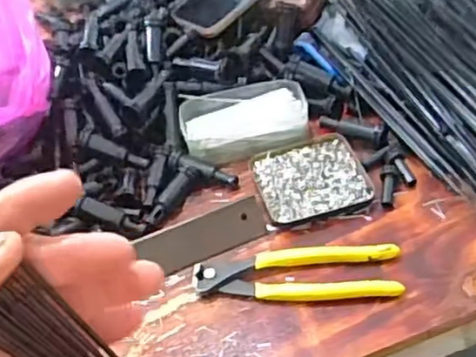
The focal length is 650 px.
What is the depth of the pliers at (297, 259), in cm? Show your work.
Edges: (197, 293), (403, 285)
Physical size across the line of sight ≈ 17.1 cm
Size in the image = √((403 − 197)² + (293 − 285)²) = 206 px
Depth = focal length × physical size ÷ size in the image = 650 × 17.1 ÷ 206 = 54.0 cm
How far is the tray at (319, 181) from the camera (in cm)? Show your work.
Edges: (260, 201), (363, 166)
Physical size across the line of sight ≈ 10.1 cm
Size in the image = √((363 − 260)² + (201 − 166)²) = 109 px
Depth = focal length × physical size ÷ size in the image = 650 × 10.1 ÷ 109 = 60.2 cm
